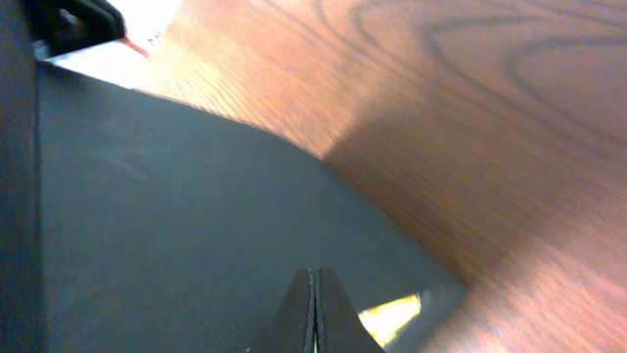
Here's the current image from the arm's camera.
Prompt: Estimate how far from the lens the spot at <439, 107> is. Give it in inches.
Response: 11.8in

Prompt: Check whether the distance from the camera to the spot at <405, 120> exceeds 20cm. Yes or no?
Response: Yes

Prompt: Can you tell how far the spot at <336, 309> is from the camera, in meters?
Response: 0.067m

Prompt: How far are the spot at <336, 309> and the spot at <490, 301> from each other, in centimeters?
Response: 22.0cm

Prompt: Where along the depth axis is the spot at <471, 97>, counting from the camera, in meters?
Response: 0.283m

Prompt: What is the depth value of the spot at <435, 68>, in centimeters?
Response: 31.2cm

